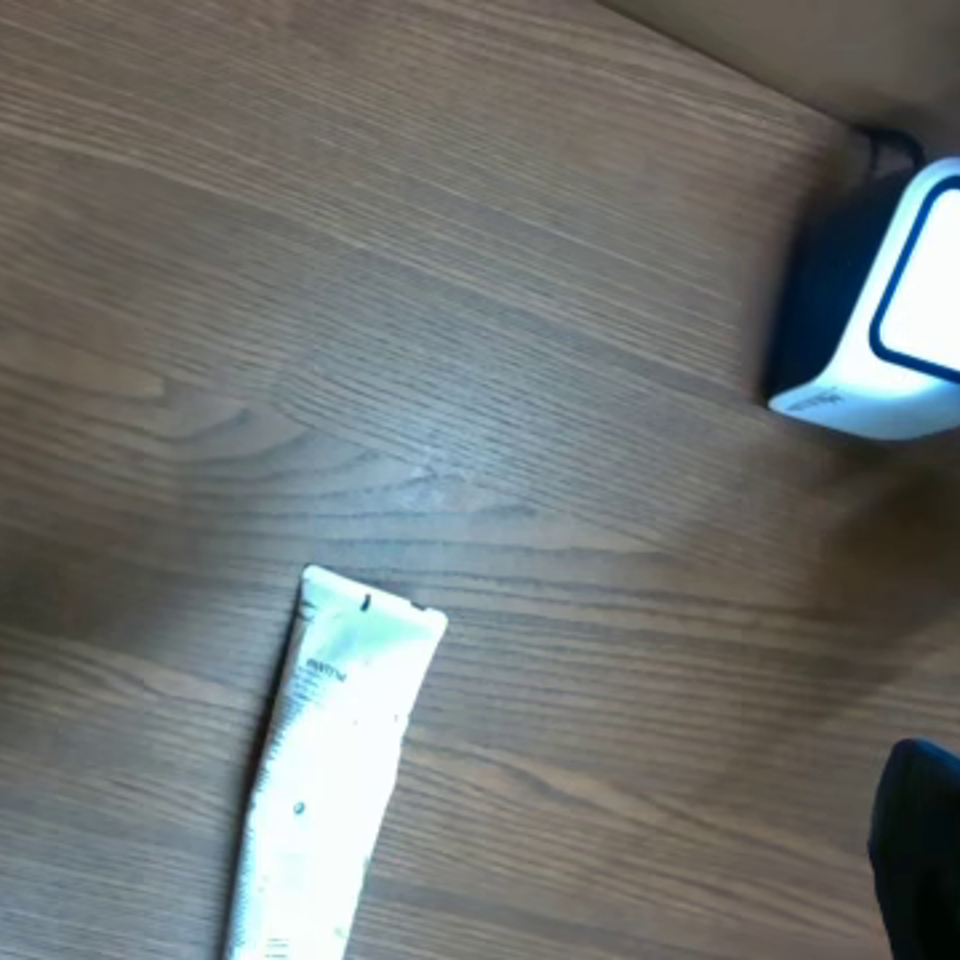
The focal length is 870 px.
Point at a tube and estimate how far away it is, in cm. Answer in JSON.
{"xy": [361, 644], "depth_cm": 39.1}
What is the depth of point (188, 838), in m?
0.390
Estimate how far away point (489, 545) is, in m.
0.422
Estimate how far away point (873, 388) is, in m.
0.403
